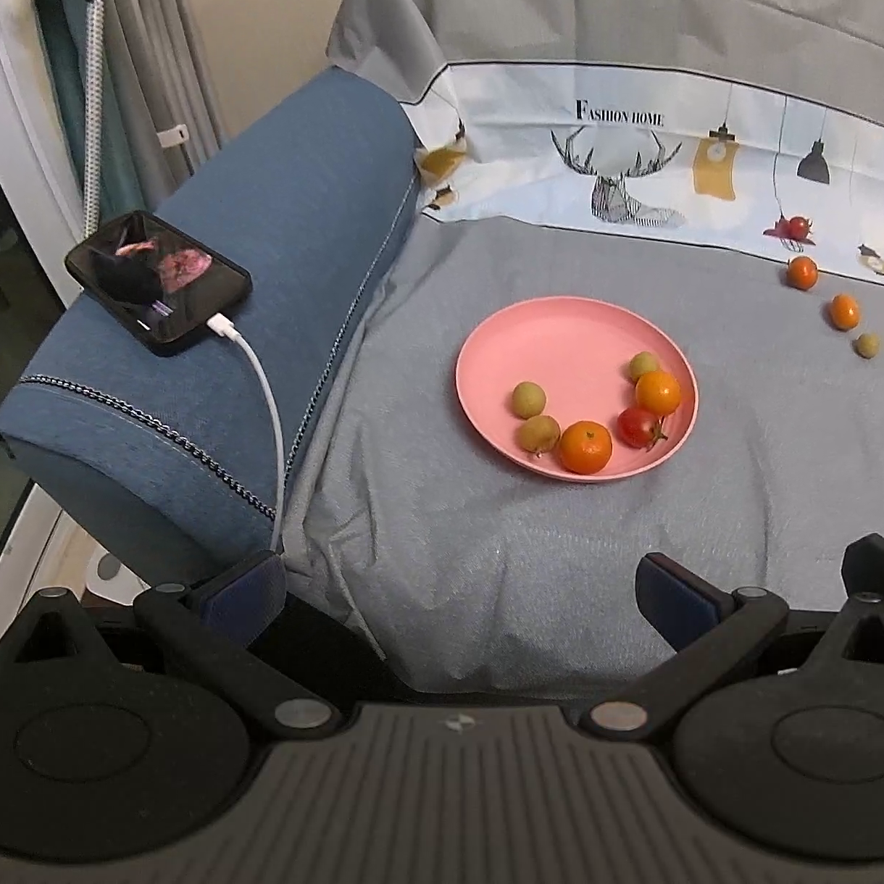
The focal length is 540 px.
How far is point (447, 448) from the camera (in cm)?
41.4
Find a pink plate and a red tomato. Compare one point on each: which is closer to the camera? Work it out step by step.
Pink plate: pixel (572, 345), depth ≈ 47.6 cm
Red tomato: pixel (641, 427), depth ≈ 40.0 cm
Depths: 40.0 < 47.6
Answer: red tomato
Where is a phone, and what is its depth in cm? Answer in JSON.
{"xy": [161, 283], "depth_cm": 29.8}
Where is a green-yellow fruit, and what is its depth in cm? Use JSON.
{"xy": [528, 401], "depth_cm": 42.2}
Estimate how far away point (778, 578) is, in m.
0.332
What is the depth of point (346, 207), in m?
0.457
